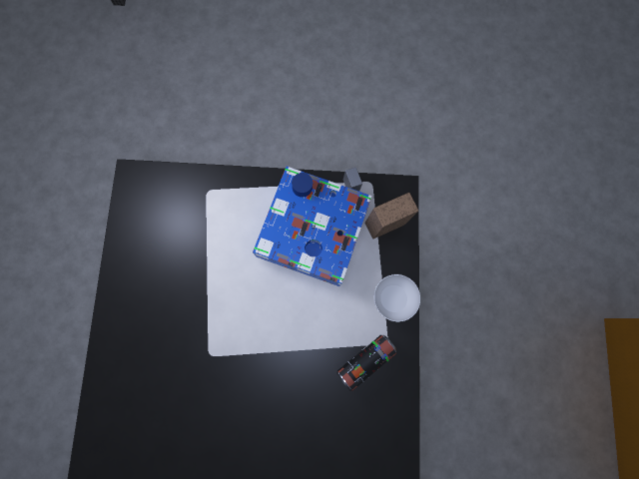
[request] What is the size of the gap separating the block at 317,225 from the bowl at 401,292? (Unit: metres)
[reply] 0.076
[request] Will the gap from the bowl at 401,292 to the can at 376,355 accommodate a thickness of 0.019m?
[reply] yes
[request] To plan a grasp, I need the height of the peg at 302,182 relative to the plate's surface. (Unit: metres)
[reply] 0.034
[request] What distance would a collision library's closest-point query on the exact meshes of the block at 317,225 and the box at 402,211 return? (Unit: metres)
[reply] 0.008
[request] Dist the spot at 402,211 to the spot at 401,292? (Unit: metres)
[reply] 0.207
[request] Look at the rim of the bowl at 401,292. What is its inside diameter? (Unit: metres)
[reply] 0.102
